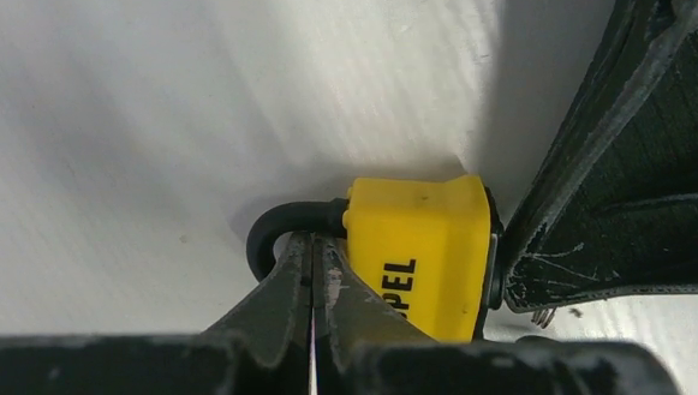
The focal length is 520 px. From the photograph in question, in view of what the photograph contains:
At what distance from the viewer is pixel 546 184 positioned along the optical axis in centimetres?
12.2

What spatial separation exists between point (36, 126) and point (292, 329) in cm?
10.6

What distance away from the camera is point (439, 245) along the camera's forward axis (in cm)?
12.7

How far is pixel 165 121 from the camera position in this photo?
14.1 centimetres

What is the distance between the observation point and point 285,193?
15.0 cm

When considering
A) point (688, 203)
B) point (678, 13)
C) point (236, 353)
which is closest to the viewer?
point (236, 353)

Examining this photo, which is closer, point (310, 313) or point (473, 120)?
point (310, 313)

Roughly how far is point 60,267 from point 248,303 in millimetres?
96

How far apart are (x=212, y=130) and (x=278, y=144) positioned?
0.019 meters

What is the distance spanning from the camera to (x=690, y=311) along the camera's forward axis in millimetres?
167

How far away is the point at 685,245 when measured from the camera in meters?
0.118

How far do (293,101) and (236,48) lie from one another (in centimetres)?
2.1

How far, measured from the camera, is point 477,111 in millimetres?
142

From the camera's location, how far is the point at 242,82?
13.7 centimetres

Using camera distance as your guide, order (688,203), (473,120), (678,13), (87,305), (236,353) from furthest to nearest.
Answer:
(87,305), (473,120), (688,203), (678,13), (236,353)

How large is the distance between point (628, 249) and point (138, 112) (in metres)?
0.129

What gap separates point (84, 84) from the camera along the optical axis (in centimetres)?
13.6

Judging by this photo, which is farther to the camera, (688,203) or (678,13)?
(688,203)

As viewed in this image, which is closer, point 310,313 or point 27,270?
point 310,313

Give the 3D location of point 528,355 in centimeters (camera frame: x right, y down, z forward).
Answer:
(1.2, 1.0, 3.5)

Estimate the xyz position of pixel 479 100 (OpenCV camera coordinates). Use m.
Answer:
(0.035, -0.026, 0.141)

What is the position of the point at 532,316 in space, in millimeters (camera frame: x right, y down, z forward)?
(57, 37, 166)

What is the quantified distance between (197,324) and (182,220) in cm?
3.7
